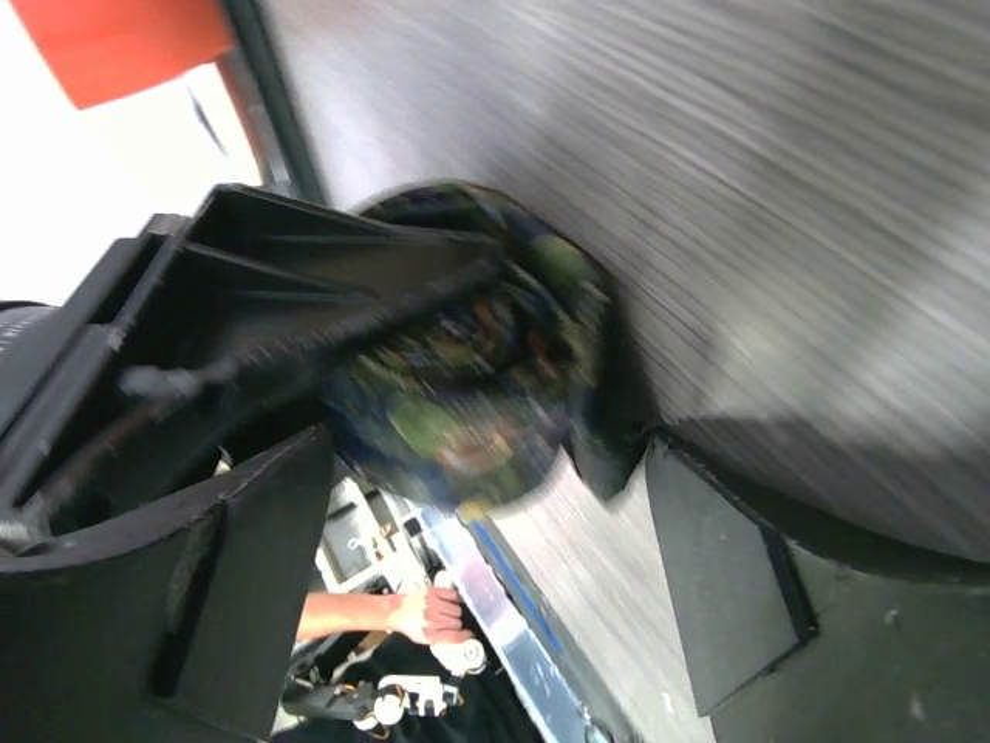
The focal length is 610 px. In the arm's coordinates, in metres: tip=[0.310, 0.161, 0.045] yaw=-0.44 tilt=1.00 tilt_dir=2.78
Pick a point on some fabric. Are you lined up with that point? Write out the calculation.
Fabric: pixel (455, 417)
Spot straight below the gripper: (486, 443)
Offset right in the picture: about -0.007 m
Offset up in the picture: about 0.007 m
Picture right, in the arm's axes = (cos(yaw), sin(yaw)) = (cos(-0.44), sin(-0.44)) = (0.905, -0.426)
Picture up, in the arm's axes = (-sin(yaw), cos(yaw)) = (0.426, 0.905)
Move = offset right * picture right + offset up * picture up = -0.007 * (0.905, -0.426) + 0.007 * (0.426, 0.905) = (-0.003, 0.009) m
Target = tip + move = (0.310, 0.161) + (-0.003, 0.009) = (0.307, 0.170) m
Distance to move = sqrt((-0.003)^2 + 0.009^2) = 0.009 m
Lined up (within 0.02 m)? 0.009 < 0.02, so yes
